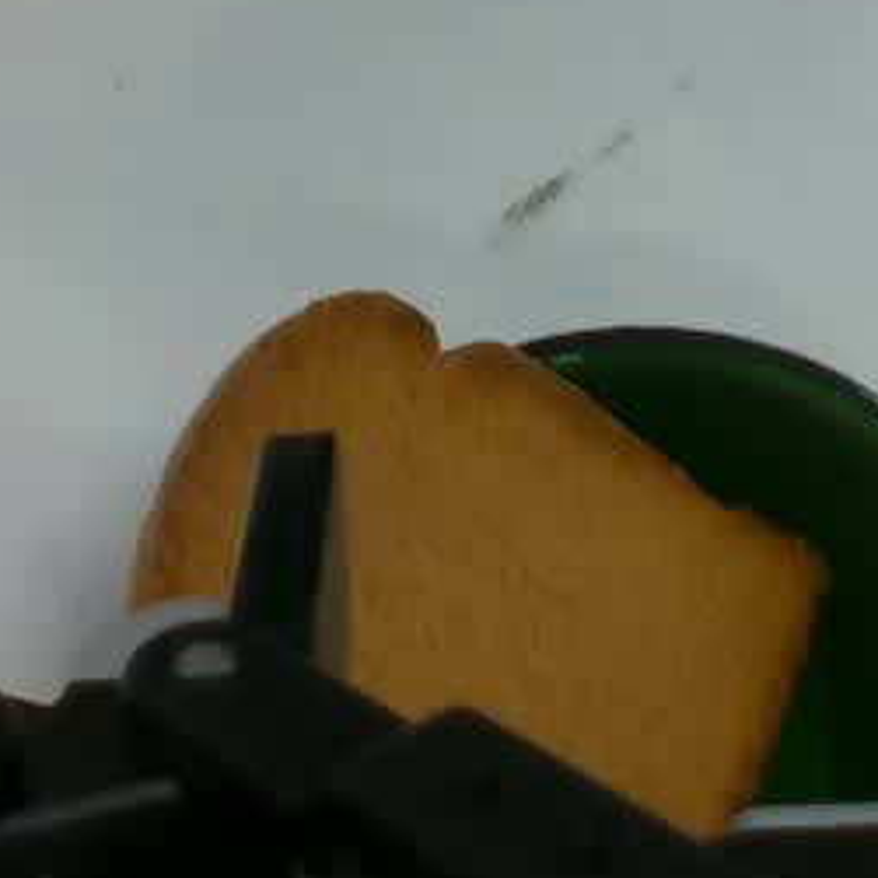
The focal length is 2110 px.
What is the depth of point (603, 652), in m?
0.40
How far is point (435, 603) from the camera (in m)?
0.40
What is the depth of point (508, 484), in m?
0.42
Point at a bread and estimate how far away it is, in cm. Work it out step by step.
Location: (550, 582)
Edge pixels: (195, 419), (797, 676)
Size in pixels = sqrt((797 - 195)**2 + (676 - 419)**2) = 655 px
Actual size ~ 13.1 cm
Distance from the camera = focal length * actual size / size in pixels = 2110 * 13.1 / 655 = 42.2 cm
